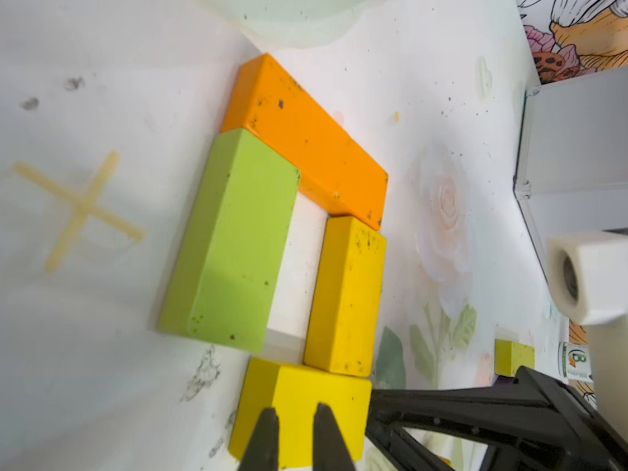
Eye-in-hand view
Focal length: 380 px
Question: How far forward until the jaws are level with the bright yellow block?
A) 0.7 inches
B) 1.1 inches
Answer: B

